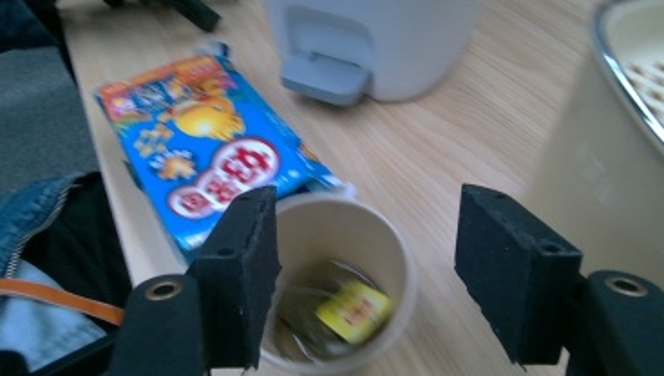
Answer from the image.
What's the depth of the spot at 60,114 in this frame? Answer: 1.302 metres
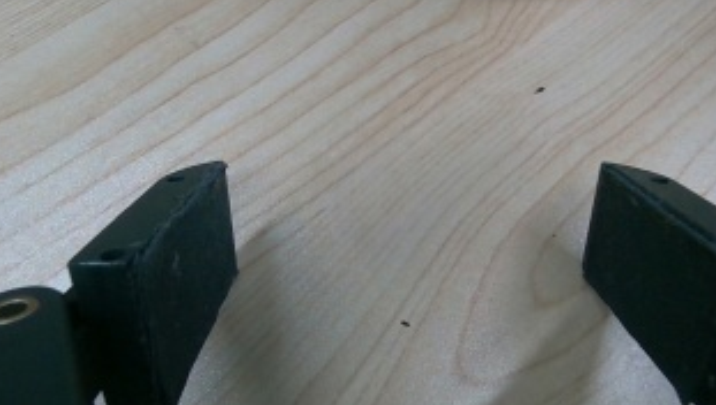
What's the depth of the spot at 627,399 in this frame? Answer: 0.093 metres
